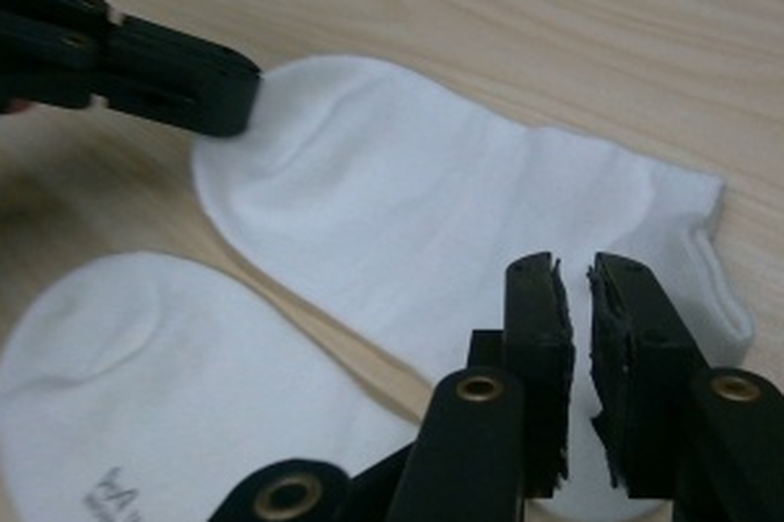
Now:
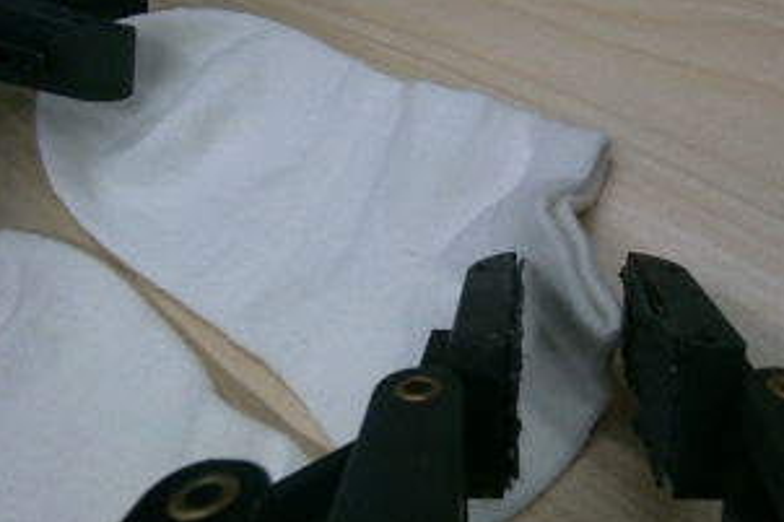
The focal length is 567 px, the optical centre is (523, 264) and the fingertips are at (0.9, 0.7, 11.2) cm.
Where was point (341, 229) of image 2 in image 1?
[479, 253]
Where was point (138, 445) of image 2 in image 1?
[290, 446]
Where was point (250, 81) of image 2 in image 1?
[380, 119]
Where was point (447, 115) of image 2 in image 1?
[579, 157]
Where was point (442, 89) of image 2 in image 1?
[570, 135]
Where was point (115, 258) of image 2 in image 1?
[260, 275]
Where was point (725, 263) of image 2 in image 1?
out of view
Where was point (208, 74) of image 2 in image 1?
[341, 111]
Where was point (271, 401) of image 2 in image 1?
[412, 405]
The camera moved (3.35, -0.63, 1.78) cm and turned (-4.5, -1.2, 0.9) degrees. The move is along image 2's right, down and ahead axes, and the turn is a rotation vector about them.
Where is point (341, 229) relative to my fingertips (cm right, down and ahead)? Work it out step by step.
Match in image 1: (479, 253)
Lens distortion: small
Corrected for the turn = (479, 253) rotated by (4.5, 1.2, -0.9) degrees = (490, 209)
Shift in x = 490 − 341 = 149 px
Pixels from centre = 490 − 523 = -33 px
Depth = (focal length × move right − pixels from centre × move ahead) ÷ shift = (567 × 3.35 − (-33) × 1.78) ÷ 149 = (1899.45 − (-58.74)) ÷ 149 = 1958.19 ÷ 149 = 13.1 cm
Right of the camera = (x − centre x) × depth ÷ focal length = (341 − 523) × 13.1 ÷ 567 = -4.2 cm
Down from the camera = (y − centre y) × depth ÷ focal length = (229 − 264) × 13.1 ÷ 567 = -0.8 cm
Offset = (right, down, depth) − fingertips = (-4.2, -0.8, 13.1) − (0.9, 0.7, 11.2) = (-5.1, -1.5, 1.9) cm
Between the fingers? no
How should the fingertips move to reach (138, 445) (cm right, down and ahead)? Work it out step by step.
Match in image 1: (290, 446)
Lens distortion: small
Corrected for the turn = (290, 446) rotated by (4.5, 1.2, -0.9) degrees = (311, 400)
Shift in x = 311 − 138 = 173 px
Pixels from centre = 311 − 523 = -212 px
Depth = (focal length × move right − pixels from centre × move ahead) ÷ shift = (567 × 3.35 − (-212) × 1.78) ÷ 173 = (1899.45 − (-377.36)) ÷ 173 = 2276.81 ÷ 173 = 13.2 cm
Right of the camera ≈ -9.1 cm
Down from the camera ≈ 4.3 cm
Offset = (right, down, depth) − fingertips = (-9.1, 4.3, 13.2) − (0.9, 0.7, 11.2) = (-10.0, 3.6, 2.0) cm
Between the fingers? no
